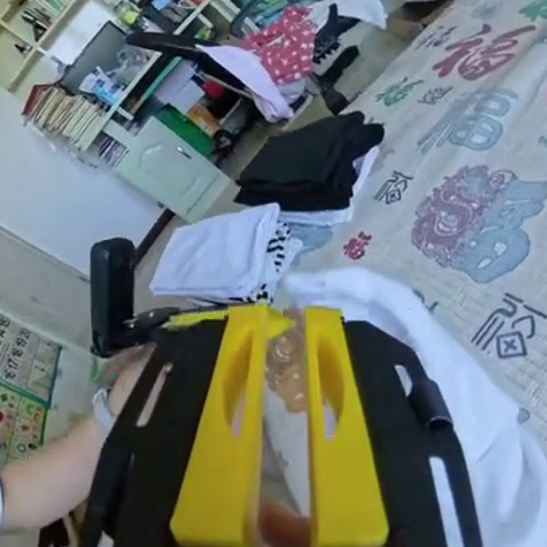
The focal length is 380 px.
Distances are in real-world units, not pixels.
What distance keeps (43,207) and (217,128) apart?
1.341 metres

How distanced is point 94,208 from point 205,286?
226.7cm

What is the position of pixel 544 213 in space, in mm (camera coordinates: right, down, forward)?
(309, -76, 363)

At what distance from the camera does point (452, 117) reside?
21.85 inches

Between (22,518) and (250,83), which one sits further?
(250,83)

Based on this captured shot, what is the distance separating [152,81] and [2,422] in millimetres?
1840

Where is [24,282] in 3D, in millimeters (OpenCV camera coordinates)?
(-1564, 19, 2079)

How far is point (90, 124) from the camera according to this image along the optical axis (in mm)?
1869

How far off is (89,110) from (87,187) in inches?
28.98

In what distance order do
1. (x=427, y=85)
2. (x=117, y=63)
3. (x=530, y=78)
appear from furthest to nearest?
(x=117, y=63), (x=427, y=85), (x=530, y=78)

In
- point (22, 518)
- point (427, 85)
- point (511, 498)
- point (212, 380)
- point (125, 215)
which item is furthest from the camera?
point (125, 215)

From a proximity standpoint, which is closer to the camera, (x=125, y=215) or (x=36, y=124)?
(x=36, y=124)

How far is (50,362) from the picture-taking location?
5.542ft

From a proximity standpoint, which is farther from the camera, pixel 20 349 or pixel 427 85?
pixel 20 349

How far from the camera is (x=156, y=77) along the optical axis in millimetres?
1913

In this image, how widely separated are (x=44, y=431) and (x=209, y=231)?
1.256 m

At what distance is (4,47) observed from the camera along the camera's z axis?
71.48 inches

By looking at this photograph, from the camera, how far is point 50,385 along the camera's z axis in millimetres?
1562

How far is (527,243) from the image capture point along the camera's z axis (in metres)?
0.364

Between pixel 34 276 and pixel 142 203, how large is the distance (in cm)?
92.8

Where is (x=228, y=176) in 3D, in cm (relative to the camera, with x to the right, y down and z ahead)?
(-29.2, -63.4, 240.8)

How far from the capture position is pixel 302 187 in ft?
1.974

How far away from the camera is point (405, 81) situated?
745mm
